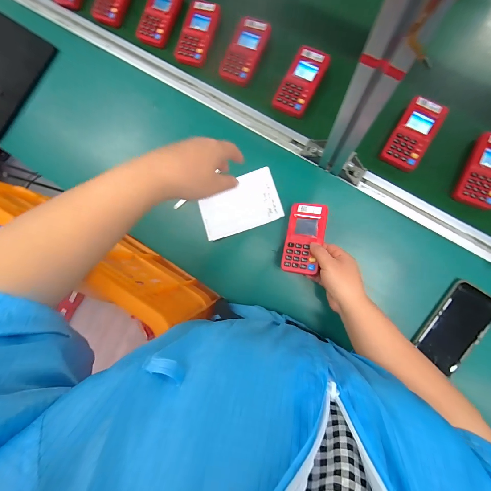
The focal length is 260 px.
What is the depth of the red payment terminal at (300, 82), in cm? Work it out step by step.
Edge pixels: (318, 49), (284, 113)
Actual size ~ 13.5 cm
Apparent size = sqrt((318 - 284)**2 + (113 - 49)**2) = 72 px
Distance from the camera = focal length * actual size / apparent size = 260 * 13.5 / 72 = 48.8 cm
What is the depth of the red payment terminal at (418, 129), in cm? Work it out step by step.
Edge pixels: (432, 101), (393, 166)
Actual size ~ 13.5 cm
Apparent size = sqrt((432 - 393)**2 + (166 - 101)**2) = 76 px
Distance from the camera = focal length * actual size / apparent size = 260 * 13.5 / 76 = 46.2 cm
